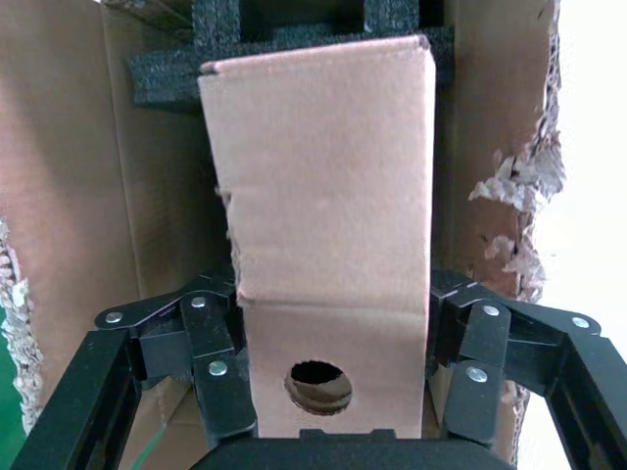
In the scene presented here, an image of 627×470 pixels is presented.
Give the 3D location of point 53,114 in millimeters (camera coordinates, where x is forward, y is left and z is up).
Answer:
(277, 173, 81)

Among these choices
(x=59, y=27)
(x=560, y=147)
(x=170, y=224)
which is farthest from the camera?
(x=170, y=224)

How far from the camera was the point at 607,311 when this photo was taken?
0.376 metres

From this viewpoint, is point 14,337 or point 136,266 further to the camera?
point 136,266

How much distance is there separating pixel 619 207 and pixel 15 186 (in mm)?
433

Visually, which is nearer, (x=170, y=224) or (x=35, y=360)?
(x=35, y=360)

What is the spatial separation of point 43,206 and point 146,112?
0.154 metres

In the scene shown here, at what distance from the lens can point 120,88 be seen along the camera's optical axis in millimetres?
349

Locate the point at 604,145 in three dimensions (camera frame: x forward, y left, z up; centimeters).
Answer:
(33.0, -22.2, 6.8)

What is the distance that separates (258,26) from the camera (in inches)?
14.55

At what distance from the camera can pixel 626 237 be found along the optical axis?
13.89 inches

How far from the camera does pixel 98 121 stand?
32.2cm

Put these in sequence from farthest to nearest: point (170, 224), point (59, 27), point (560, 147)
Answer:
1. point (170, 224)
2. point (59, 27)
3. point (560, 147)

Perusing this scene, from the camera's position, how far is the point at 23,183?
251mm

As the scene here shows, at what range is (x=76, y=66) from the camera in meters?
0.300

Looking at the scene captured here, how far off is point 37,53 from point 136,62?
0.100m

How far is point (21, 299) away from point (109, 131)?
0.151 m

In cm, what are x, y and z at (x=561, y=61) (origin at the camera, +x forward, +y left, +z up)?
(19.0, -10.9, 7.7)

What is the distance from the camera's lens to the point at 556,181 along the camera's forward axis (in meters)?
0.207

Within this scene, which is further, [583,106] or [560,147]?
[583,106]

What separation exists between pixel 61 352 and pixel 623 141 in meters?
0.435

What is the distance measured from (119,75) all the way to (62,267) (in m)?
0.167

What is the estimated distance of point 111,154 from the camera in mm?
337
